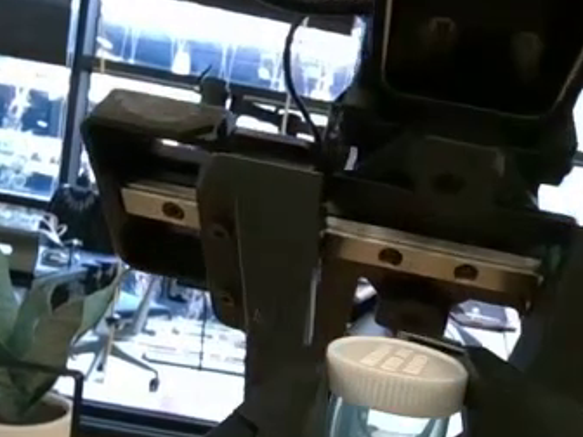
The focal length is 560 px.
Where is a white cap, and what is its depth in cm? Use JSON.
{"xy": [396, 377], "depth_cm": 9.2}
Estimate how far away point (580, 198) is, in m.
3.030
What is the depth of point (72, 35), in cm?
290.6
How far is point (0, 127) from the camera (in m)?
2.944
